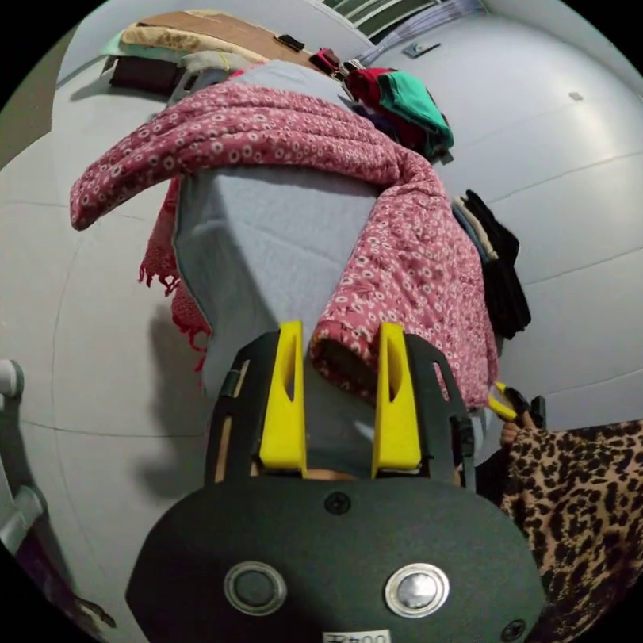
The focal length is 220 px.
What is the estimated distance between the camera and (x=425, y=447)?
6.1cm

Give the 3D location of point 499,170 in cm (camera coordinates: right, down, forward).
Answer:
(129.4, -114.7, 110.6)

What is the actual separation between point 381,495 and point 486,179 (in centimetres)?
200.5

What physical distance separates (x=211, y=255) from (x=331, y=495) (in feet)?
0.827

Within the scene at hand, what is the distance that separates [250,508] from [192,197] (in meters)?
0.293

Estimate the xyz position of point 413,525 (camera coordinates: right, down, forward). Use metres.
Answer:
(0.022, 0.050, 0.037)

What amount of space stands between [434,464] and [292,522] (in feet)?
0.150

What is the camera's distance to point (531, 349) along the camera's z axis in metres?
0.921

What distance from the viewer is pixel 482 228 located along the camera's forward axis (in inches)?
33.23

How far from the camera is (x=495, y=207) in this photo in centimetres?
115.3

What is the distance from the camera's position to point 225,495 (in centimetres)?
4.6

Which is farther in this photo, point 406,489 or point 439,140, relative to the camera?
point 439,140

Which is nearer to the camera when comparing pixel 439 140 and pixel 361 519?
pixel 361 519

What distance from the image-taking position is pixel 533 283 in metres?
0.953

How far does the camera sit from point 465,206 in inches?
35.58

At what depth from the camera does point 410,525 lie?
0.123 ft

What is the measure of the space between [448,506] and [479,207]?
1271 millimetres

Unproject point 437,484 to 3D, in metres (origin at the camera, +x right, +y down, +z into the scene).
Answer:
(0.031, 0.044, 0.045)

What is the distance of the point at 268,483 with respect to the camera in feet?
0.161
